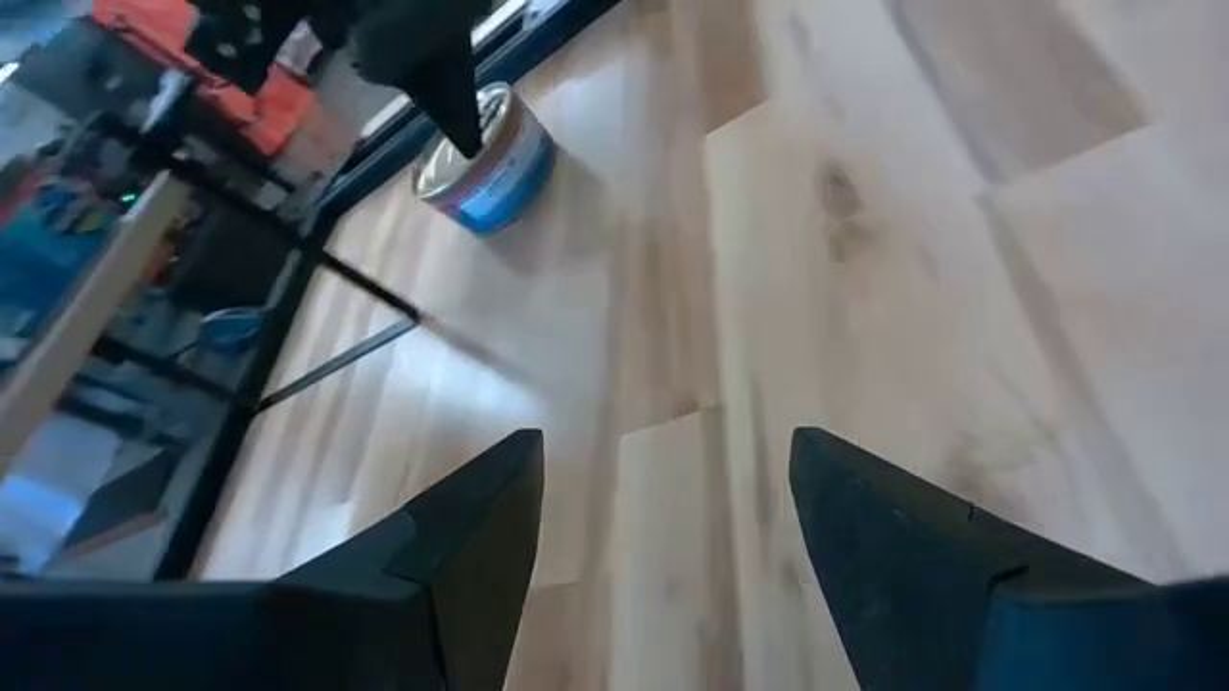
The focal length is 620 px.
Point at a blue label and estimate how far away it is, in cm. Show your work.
Position in the image: (496, 169)
Edges: (475, 229), (546, 133)
Span in the image = sqrt((546 - 475)**2 + (229 - 133)**2) = 119 px
Actual span ~ 7.2 cm
Distance from the camera = focal length * actual span / span in the image = 620 * 7.2 / 119 = 37.5 cm
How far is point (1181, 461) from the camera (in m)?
0.126
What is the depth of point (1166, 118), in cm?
16.2
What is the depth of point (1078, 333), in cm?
15.0
